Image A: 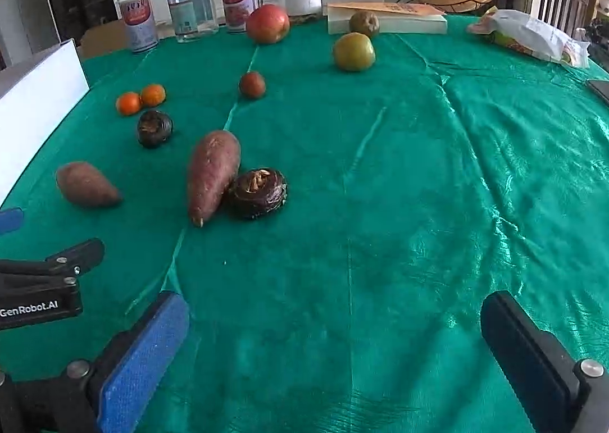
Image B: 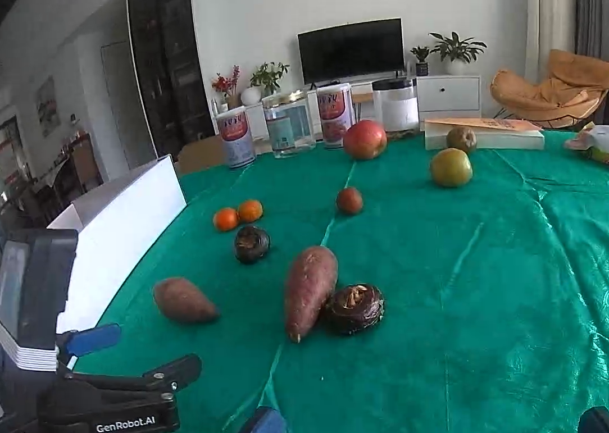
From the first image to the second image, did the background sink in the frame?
yes
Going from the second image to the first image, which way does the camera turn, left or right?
right
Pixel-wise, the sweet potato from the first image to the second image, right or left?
right
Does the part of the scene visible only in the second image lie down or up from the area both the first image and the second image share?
up
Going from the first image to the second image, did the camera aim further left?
yes
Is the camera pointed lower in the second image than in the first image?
no
